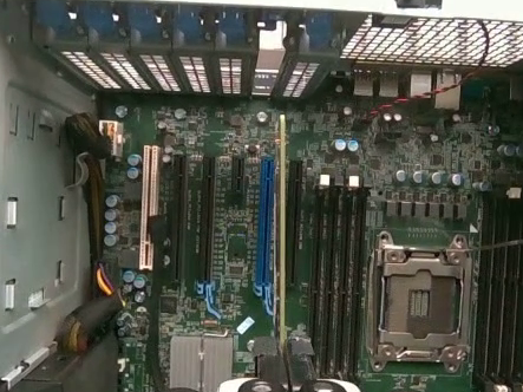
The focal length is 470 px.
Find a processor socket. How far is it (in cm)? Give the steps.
Position in the image: (418, 287)
Endpoints: (417, 360), (420, 248)
Size in pixels = √((420 − 417)² + (360 − 248)²) = 112 px
Actual size ≈ 8.2 cm
Depth = focal length × actual size ÷ size in pixels = 470 × 8.2 ÷ 112 = 34.4 cm
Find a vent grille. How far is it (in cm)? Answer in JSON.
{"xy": [422, 41], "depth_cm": 26.0}
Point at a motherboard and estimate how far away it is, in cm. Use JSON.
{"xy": [327, 222], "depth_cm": 33.6}
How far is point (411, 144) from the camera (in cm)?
33.9
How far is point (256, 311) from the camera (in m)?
0.34
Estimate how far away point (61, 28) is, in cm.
22.0
